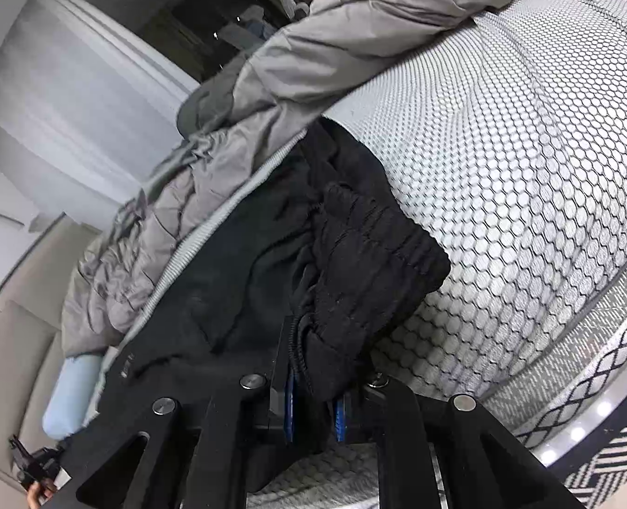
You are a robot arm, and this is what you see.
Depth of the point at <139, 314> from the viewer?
Approximately 30 in.
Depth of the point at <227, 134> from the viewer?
Approximately 25 in.
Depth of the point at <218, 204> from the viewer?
Approximately 27 in.
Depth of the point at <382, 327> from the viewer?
Approximately 4 in.
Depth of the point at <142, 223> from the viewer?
Approximately 34 in.
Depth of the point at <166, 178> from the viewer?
Approximately 30 in.
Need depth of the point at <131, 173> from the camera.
Approximately 63 in.
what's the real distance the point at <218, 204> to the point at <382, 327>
Approximately 26 in.
